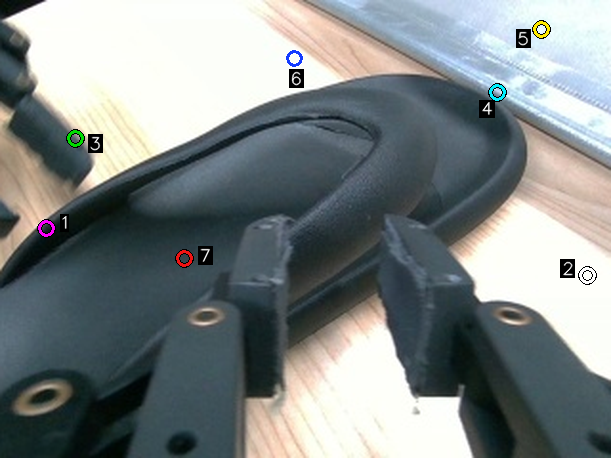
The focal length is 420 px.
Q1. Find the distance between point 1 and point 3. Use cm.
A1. It's about 4.8 centimetres.

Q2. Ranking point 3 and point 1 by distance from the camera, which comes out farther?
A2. I'd go with point 3.

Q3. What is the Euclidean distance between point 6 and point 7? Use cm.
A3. Straight line: 17.0 centimetres.

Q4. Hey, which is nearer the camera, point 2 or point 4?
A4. That would be point 2.

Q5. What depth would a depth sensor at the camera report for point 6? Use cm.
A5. The camera is 27.1 centimetres from point 6.

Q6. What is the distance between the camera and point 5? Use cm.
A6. Looks like 24.3 centimetres.

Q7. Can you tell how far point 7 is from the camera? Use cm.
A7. Maybe 16.1 centimetres.

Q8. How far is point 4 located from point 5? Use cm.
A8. ~6.7 centimetres

